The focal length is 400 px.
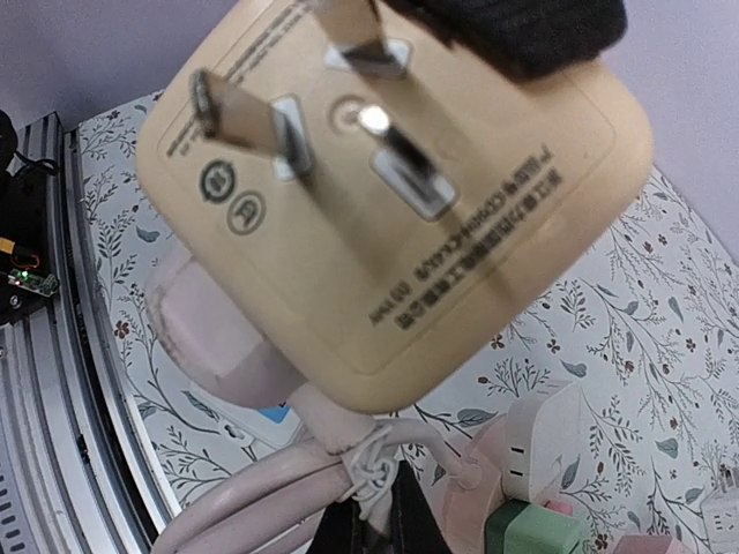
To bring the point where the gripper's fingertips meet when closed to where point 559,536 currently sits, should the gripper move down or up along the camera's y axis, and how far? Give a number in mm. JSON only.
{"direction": "down", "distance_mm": 65}

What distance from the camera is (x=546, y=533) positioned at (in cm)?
14.1

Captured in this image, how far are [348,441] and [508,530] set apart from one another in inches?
5.36

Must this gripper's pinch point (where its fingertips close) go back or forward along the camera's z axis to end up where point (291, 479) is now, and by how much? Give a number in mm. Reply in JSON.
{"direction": "back", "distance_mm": 25}

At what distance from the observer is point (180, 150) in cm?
4.7

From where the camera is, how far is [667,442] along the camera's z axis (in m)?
0.268

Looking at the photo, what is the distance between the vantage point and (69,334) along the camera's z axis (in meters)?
0.256

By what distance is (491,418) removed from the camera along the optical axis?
0.270 metres

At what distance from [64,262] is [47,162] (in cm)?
14.5

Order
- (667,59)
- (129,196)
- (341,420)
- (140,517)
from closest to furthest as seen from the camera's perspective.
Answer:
(341,420) < (140,517) < (129,196) < (667,59)

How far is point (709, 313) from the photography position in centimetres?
35.2

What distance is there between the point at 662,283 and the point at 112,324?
545 millimetres

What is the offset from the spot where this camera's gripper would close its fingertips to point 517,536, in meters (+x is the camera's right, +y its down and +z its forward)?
(0.067, 0.068, 0.053)

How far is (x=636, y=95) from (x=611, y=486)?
1.763 feet

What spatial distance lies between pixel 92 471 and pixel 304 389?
0.261 meters

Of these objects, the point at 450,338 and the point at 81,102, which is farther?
the point at 81,102

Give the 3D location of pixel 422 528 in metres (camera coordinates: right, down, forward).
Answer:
(0.010, 0.047, 0.063)

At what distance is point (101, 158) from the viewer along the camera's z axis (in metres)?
0.353

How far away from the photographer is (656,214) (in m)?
0.423

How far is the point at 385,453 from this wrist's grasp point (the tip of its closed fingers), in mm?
27

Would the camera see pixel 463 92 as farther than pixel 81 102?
No

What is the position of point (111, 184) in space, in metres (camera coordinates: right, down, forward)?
(-0.266, -0.094, 0.336)

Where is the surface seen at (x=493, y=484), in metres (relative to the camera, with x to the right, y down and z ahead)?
(0.058, 0.099, 0.164)

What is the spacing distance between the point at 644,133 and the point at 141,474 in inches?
12.21

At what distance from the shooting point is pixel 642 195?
435mm

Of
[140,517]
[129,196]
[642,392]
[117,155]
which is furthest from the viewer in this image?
[117,155]

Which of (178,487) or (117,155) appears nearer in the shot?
(178,487)
